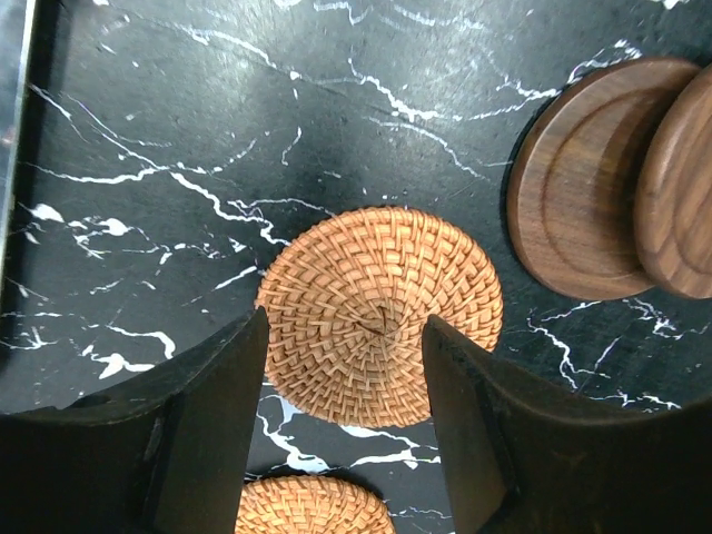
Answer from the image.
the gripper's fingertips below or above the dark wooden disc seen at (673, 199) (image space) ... below
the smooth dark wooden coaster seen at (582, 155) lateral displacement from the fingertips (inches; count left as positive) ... -3.3
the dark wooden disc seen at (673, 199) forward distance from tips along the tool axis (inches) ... 1.1
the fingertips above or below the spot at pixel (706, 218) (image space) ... below
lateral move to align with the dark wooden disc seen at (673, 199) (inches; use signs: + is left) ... -4.3
